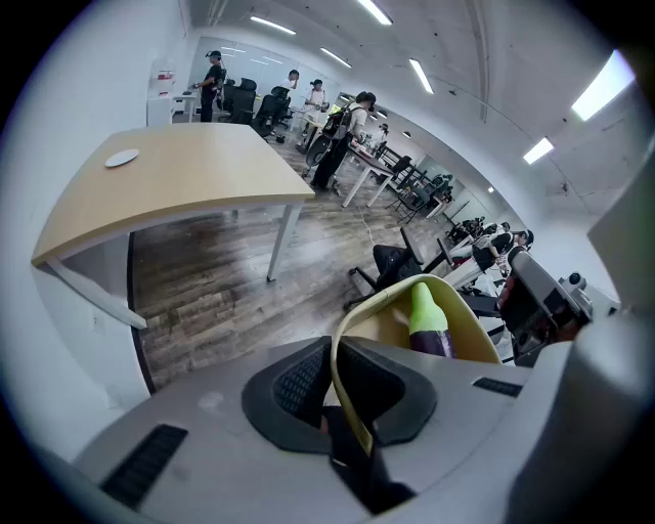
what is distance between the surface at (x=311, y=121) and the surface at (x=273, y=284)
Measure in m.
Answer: About 3.41 meters.
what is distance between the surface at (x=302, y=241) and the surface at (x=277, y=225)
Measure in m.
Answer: About 0.29 meters.
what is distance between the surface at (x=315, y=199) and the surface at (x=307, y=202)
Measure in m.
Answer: About 0.19 meters.
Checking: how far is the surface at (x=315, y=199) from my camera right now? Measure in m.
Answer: About 2.03 meters.
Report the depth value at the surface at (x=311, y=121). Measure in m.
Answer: About 2.55 meters.
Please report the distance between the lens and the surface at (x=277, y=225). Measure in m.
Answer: About 1.45 meters.
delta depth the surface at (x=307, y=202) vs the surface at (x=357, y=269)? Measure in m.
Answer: About 0.46 meters.
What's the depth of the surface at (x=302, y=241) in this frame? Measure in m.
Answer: About 1.46 meters.
